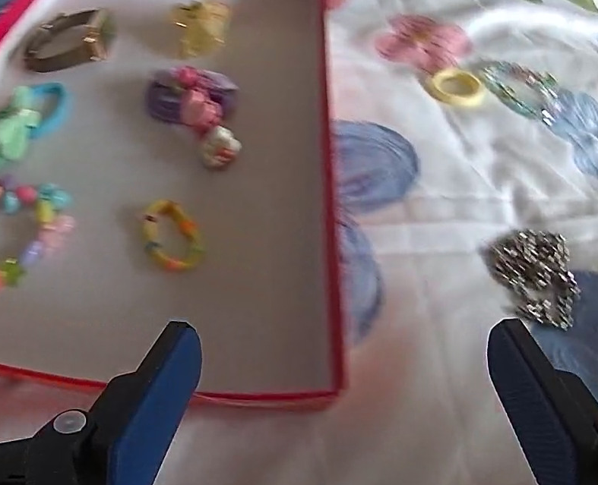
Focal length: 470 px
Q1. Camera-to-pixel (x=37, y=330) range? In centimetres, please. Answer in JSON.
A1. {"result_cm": 16.9}

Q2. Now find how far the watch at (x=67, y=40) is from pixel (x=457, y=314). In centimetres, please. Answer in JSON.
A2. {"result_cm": 27.8}

